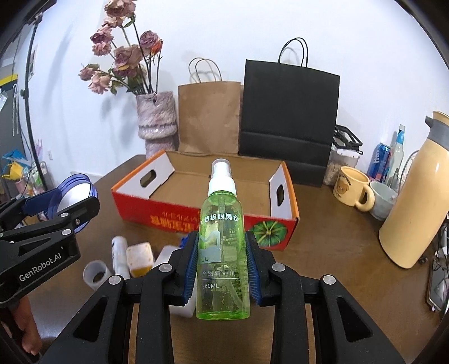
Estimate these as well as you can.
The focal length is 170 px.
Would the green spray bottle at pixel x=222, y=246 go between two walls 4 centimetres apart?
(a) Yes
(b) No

a

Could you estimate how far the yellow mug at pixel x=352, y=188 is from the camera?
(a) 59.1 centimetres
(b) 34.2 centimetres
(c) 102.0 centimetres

b

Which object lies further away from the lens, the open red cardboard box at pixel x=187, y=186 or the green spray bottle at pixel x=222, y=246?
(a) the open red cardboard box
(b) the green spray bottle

a

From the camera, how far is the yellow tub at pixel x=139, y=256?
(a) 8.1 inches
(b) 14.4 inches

a

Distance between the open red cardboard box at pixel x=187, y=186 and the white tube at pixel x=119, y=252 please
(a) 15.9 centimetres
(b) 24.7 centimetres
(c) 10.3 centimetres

b

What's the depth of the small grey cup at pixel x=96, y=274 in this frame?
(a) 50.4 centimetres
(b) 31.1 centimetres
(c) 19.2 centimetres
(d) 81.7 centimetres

c

